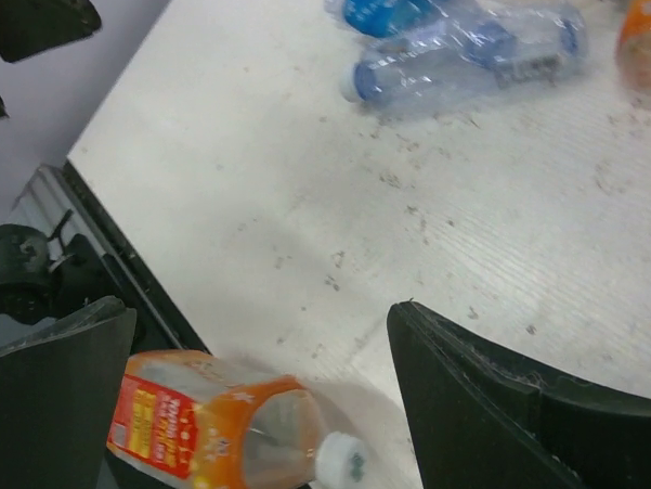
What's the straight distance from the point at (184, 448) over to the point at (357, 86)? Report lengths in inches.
12.1 in or so.

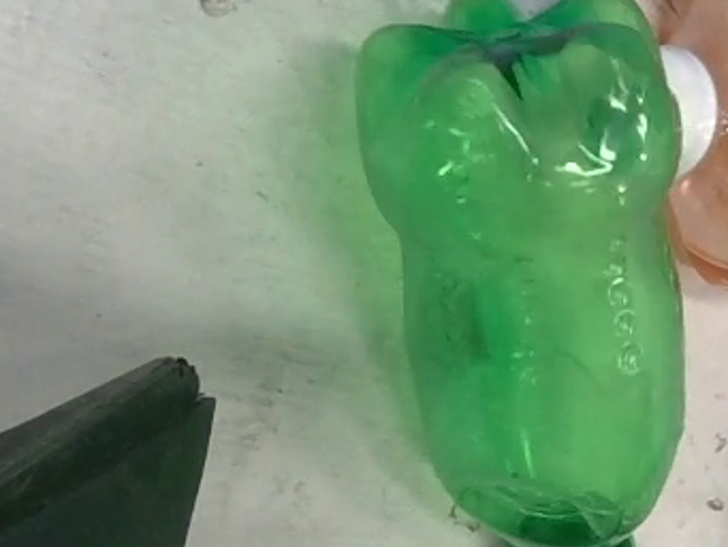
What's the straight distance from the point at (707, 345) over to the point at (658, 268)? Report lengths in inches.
5.2 in or so.

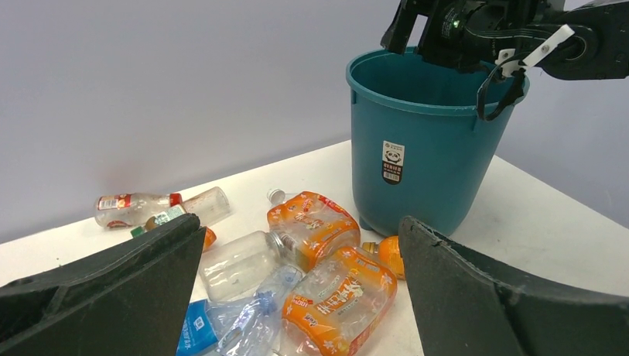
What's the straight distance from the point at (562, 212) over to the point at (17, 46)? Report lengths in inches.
37.1 in or so.

